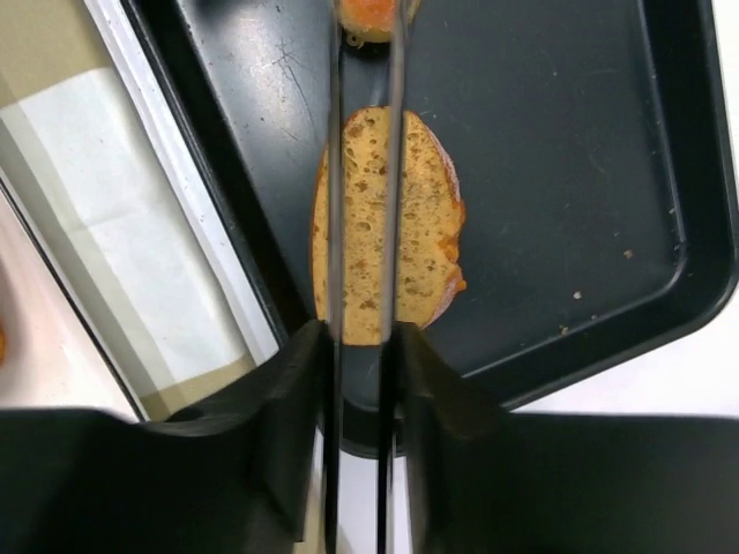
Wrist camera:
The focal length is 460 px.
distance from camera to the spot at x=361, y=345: 21.8 cm.
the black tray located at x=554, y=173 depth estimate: 23.5 cm.
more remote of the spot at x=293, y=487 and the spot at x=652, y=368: The spot at x=652, y=368.
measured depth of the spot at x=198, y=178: 20.6 cm.
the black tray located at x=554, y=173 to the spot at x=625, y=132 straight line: 4.4 cm.
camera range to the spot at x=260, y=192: 21.2 cm.
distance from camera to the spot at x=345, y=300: 21.0 cm.
